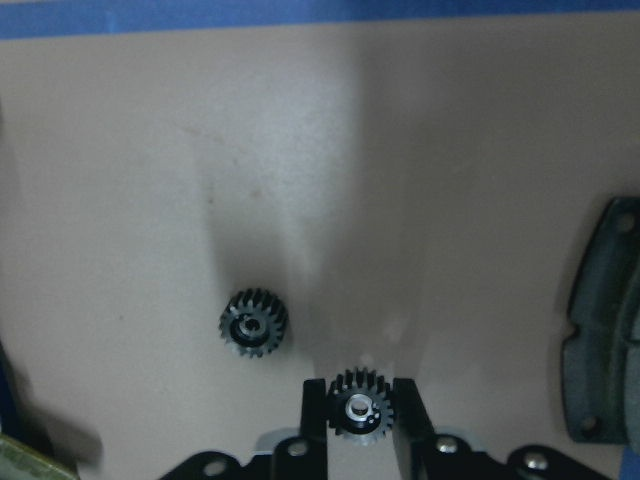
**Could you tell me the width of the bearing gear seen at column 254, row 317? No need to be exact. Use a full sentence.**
The bearing gear seen at column 254, row 317 has a width of 22 mm.

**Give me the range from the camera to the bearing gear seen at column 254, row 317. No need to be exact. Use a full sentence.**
The bearing gear seen at column 254, row 317 is at a depth of 163 mm.

